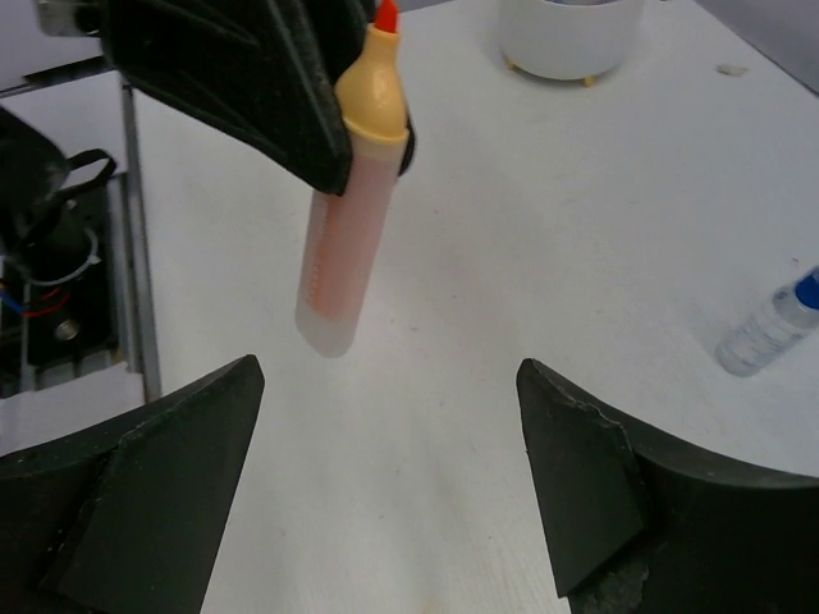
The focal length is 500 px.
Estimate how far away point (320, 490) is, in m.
0.345
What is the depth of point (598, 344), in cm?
39.1
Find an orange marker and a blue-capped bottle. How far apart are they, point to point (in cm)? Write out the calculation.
Orange marker: at (346, 227), depth ≈ 13.2 cm
Blue-capped bottle: at (786, 319), depth ≈ 31.1 cm
Gap across the image ≈ 25.5 cm
Depth gap = 31.1 - 13.2 = 17.9 cm
Distance = sqrt(gap across the image^2 + depth gap^2) = sqrt(25.5^2 + 17.9^2) = 31.2 cm
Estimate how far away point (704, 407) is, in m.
0.362
